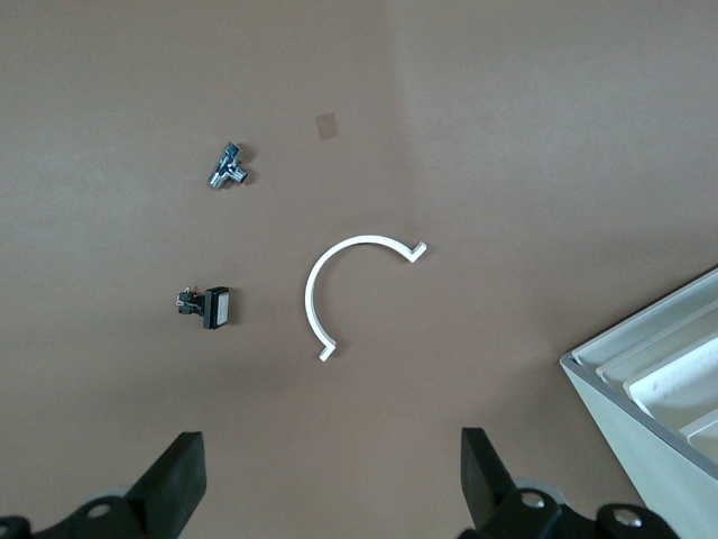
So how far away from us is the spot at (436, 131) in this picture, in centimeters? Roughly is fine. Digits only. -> 54
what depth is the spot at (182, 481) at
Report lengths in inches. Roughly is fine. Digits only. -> 5
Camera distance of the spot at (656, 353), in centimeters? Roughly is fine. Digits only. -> 48
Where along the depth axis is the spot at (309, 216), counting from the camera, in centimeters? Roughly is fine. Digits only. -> 55
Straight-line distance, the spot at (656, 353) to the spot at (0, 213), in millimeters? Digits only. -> 817
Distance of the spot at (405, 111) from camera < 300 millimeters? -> No
